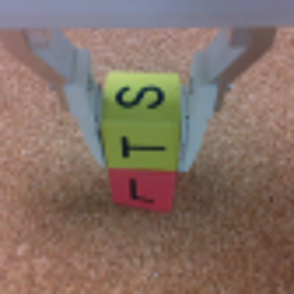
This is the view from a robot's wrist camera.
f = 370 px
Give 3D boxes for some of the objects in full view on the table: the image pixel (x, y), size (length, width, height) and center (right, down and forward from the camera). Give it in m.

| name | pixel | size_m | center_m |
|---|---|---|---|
| red letter block | [131, 187] | [0.035, 0.008, 0.031] | [-0.002, 0.024, 0.196] |

